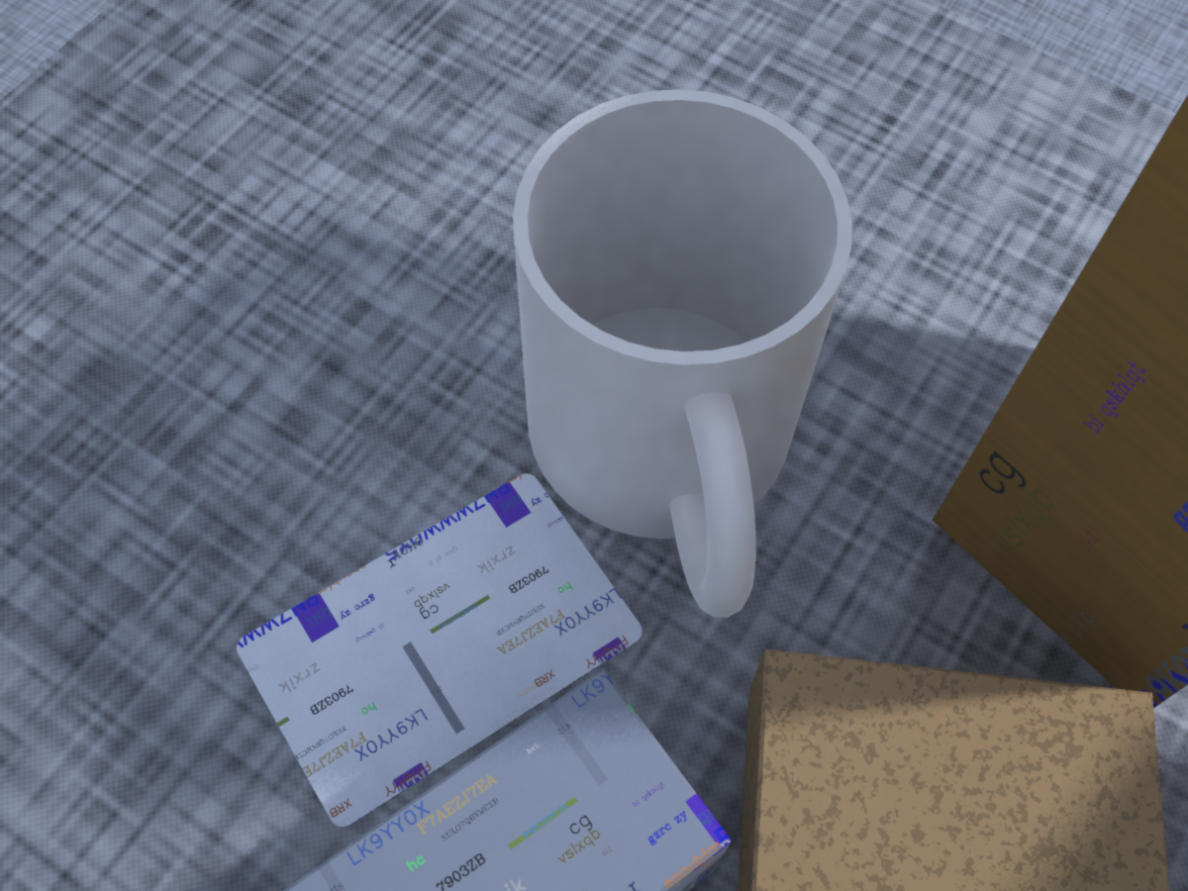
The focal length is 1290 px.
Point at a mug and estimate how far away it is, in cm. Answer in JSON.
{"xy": [678, 272], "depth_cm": 34.1}
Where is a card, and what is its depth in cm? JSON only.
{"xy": [436, 646], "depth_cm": 31.5}
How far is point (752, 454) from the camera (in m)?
0.30
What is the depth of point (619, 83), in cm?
39.9
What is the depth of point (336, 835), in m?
0.29
